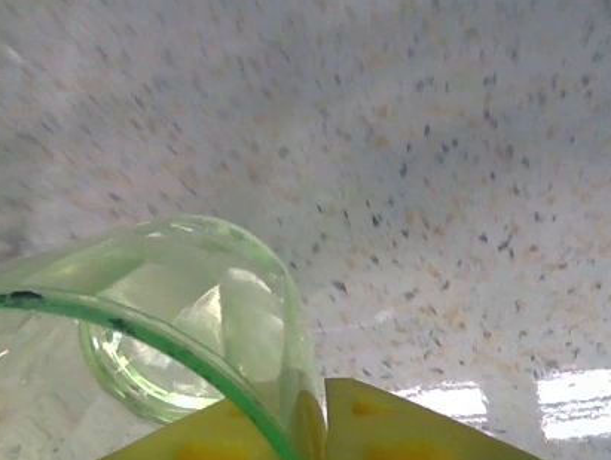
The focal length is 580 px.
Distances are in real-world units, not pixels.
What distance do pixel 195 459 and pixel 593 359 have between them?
0.130 metres

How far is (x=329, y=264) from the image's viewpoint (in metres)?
0.177

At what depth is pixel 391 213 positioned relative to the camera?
170 millimetres

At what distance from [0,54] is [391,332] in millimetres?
160

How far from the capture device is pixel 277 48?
0.171 metres

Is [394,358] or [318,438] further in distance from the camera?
[394,358]

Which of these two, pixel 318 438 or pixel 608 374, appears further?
pixel 608 374

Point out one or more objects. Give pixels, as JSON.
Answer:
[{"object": "green cup", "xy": [170, 322]}]

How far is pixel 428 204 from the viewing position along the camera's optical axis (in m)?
0.167

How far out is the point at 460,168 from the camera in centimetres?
16.4

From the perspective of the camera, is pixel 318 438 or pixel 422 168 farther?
pixel 422 168

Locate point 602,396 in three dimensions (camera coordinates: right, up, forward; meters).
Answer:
(0.082, -0.046, 0.163)

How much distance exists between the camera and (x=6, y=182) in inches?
7.96

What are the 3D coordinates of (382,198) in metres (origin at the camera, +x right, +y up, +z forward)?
(0.023, 0.009, 0.170)

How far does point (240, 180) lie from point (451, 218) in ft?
0.212

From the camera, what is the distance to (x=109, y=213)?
7.63 inches

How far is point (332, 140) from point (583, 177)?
7.0 centimetres

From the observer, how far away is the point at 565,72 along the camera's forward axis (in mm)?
153
